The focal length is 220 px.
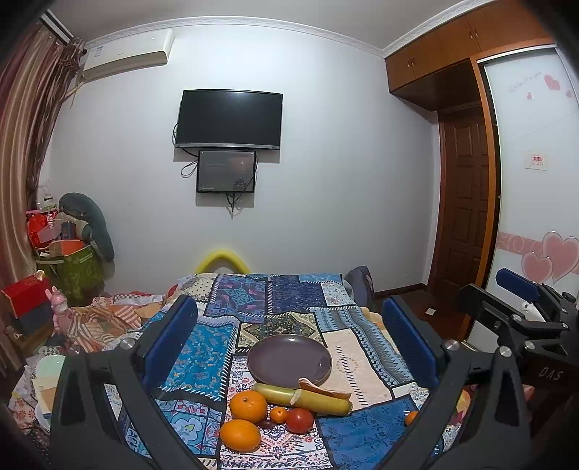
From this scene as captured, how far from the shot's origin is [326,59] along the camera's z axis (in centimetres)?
147.6

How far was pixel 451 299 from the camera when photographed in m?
1.753

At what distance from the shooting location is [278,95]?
54.46 inches

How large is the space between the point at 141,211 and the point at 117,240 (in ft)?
1.029

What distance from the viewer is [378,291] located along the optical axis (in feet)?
6.590

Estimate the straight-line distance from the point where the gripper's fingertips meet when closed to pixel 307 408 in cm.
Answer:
31.4

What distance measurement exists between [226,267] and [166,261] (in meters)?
0.457

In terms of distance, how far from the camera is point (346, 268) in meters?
1.843

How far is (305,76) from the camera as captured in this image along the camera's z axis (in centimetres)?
146.5

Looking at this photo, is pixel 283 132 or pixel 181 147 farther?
pixel 283 132

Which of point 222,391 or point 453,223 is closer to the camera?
point 222,391

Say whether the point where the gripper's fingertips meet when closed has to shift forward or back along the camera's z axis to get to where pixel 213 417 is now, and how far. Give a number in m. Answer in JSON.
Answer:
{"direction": "forward", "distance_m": 0.142}

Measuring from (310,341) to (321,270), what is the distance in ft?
4.160

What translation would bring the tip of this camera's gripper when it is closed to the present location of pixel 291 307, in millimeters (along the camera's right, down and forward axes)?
(5, 212, 581)

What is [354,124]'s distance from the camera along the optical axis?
5.394 ft

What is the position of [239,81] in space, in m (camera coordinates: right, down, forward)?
(-0.380, -1.124, 1.349)

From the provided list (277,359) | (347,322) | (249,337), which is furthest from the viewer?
(347,322)

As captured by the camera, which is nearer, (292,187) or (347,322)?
(347,322)

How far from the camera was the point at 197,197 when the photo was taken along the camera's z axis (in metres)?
1.433

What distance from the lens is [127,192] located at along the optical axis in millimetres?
1271

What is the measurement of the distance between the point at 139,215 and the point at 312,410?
5.174 ft

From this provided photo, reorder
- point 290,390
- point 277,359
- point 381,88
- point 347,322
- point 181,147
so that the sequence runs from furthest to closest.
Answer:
point 381,88, point 181,147, point 347,322, point 277,359, point 290,390

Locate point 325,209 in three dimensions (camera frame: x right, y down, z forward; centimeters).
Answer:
(26.9, -17.9, 169.8)

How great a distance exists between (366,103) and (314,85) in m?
0.499

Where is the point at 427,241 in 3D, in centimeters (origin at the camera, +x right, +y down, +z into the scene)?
(148.6, 9.0, 210.0)

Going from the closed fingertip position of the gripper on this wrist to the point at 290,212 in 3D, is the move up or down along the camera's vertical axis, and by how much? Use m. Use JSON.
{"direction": "up", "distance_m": 0.186}

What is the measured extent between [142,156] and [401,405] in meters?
1.832
